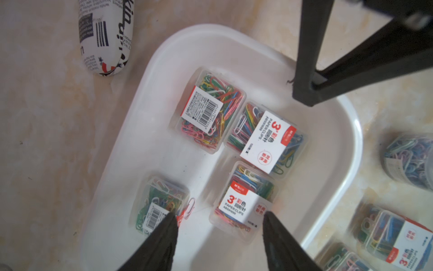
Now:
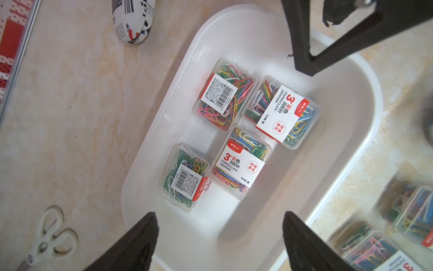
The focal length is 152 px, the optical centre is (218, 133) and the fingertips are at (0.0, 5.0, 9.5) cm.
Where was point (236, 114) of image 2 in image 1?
[222, 133]
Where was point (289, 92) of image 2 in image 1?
[274, 119]
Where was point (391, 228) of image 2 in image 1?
[361, 246]
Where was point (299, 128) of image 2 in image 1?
[286, 155]
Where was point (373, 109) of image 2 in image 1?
[353, 147]
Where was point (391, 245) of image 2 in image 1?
[364, 265]
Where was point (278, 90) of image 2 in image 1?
[262, 116]
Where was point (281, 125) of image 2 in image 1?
[266, 155]
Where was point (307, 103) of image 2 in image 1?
[294, 131]
